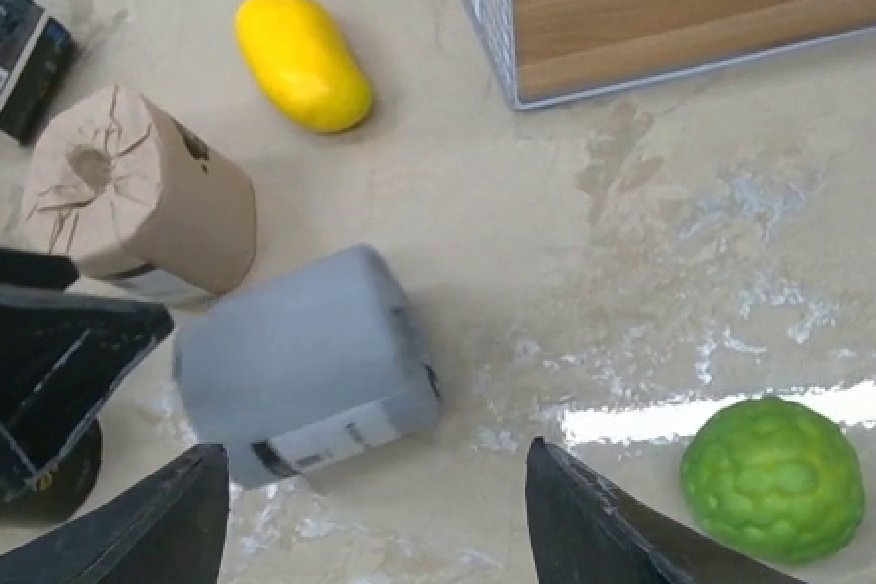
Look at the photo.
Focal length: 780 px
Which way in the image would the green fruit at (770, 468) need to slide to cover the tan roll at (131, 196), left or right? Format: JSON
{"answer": "left"}

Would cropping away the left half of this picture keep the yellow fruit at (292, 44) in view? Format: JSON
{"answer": "no"}

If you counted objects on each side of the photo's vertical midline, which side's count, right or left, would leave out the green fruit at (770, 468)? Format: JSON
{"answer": "left"}

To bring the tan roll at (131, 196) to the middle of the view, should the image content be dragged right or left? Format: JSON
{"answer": "right"}

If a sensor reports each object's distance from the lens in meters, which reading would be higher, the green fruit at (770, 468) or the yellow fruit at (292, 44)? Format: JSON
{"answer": "the yellow fruit"}

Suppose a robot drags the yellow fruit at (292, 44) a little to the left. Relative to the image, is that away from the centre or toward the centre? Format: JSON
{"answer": "away from the centre"}

